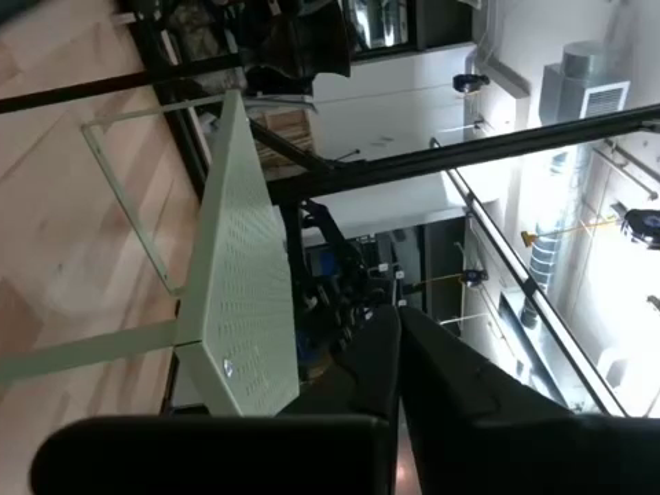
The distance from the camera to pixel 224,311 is 228 millimetres.
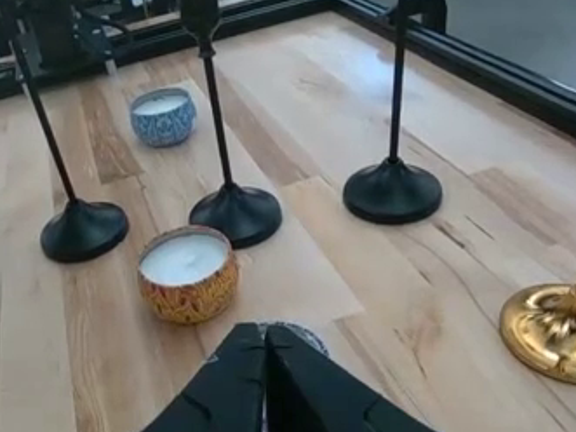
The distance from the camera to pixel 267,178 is 460 millimetres.
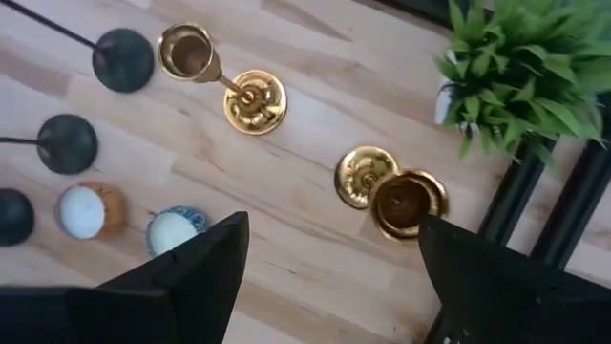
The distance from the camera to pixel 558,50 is 165 millimetres.
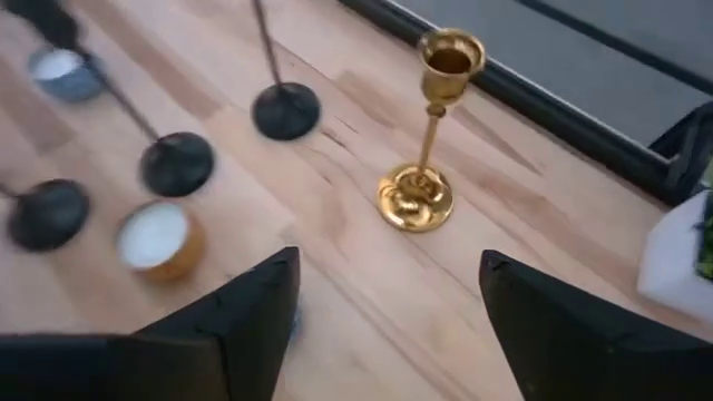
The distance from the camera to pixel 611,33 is 1637 millimetres.
